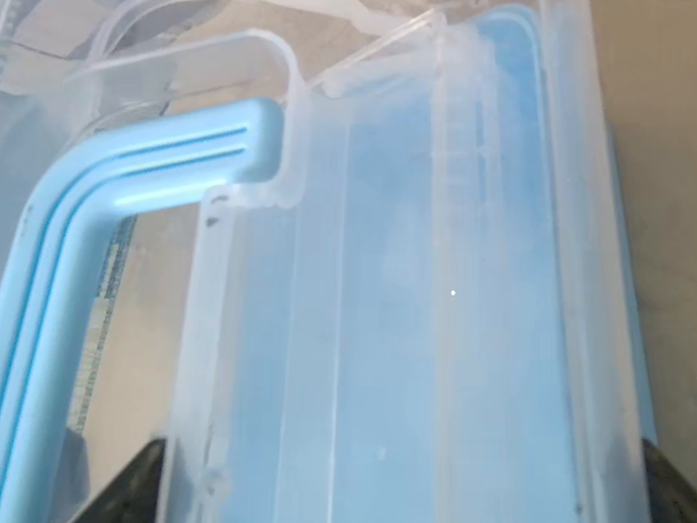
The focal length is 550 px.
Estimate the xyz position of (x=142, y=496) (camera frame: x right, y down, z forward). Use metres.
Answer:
(-0.029, 0.030, 0.089)

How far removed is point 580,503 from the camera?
0.285ft

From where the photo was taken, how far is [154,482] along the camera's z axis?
0.305 ft

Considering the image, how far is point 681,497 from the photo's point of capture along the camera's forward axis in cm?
8.1

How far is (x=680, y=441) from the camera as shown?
183 millimetres

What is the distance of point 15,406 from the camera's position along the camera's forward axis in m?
0.112

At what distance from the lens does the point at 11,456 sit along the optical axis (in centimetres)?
11.1

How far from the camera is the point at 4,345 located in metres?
0.112

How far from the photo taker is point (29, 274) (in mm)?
115

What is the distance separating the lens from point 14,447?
0.112m
